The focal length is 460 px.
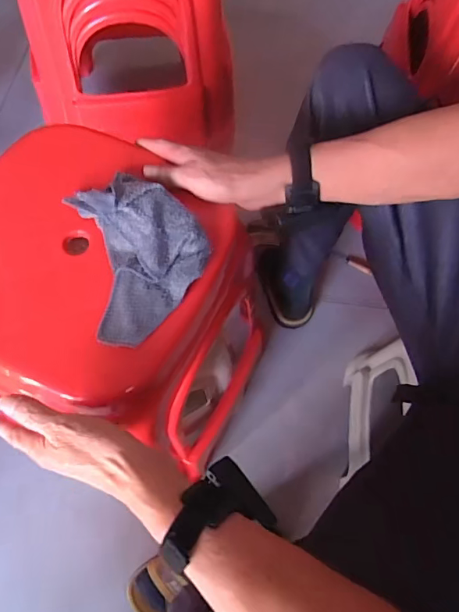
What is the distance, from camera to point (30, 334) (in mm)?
439

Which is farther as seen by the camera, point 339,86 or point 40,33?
point 40,33

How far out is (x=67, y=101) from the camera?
84.0cm

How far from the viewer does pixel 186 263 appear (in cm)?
45.9

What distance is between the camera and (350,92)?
562 mm

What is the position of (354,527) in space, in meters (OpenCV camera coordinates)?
(0.112, 0.200, 0.413)

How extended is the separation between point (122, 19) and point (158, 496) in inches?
29.04

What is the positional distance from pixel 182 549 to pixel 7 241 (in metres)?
0.340

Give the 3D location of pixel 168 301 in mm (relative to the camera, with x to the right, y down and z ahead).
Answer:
(-60, -4, 451)

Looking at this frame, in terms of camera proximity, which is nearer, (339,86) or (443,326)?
(443,326)

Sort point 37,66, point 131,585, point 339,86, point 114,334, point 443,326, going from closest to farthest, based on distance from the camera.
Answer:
1. point 114,334
2. point 443,326
3. point 339,86
4. point 131,585
5. point 37,66

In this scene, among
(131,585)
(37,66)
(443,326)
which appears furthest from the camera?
(37,66)

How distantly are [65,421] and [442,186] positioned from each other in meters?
0.413

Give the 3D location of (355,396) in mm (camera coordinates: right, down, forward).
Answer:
(222, 159, 807)

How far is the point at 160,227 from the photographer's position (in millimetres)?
458

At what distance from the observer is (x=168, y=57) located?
114.7cm

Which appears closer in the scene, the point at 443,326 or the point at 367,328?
the point at 443,326

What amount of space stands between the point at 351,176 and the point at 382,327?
51.8 centimetres

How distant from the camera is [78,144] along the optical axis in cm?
52.3

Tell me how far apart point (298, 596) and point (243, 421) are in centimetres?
55.6

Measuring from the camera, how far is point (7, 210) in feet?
1.587

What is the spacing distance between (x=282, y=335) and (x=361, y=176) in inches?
19.49

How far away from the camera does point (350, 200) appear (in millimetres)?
485
